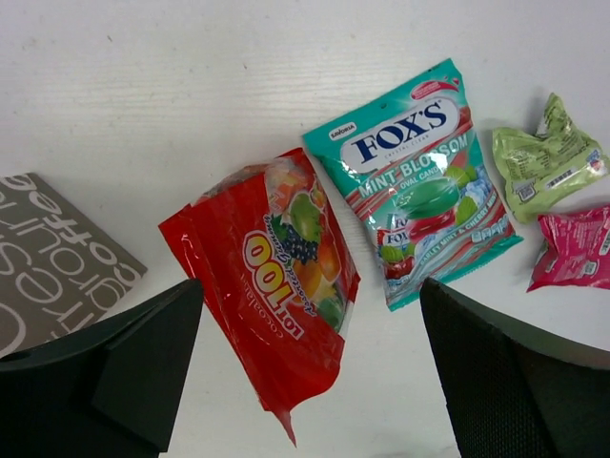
depth of the small green packet at x=548, y=162 relative to the red packet at x=277, y=287, how much more
Roughly is fine.
4 in
depth of the bag at x=52, y=259 relative to point x=117, y=389, how much more
Roughly is fine.
7 in
depth of point x=451, y=176 relative to point x=42, y=350, how much more
Roughly is fine.
9 in
